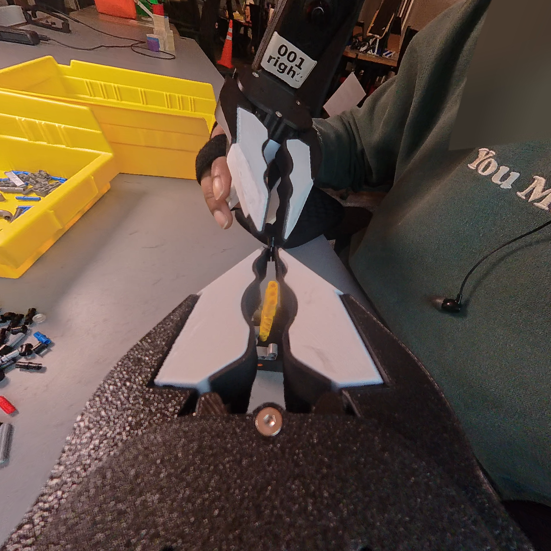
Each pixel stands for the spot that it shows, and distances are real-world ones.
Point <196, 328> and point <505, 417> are twenty-three centimetres apart.
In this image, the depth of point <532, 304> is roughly sixteen centimetres.
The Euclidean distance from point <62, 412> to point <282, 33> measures thirty-two centimetres.
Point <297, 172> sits eighteen centimetres from the camera.
